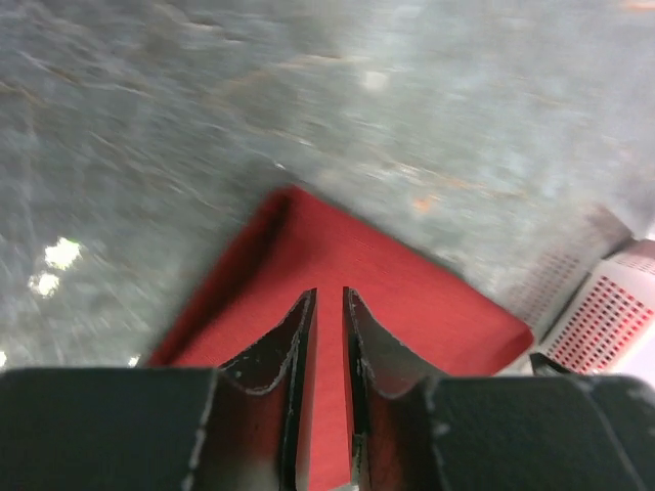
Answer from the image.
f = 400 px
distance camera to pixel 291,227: 0.159m.
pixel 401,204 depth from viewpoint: 0.195m.
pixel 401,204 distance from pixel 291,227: 0.063m.
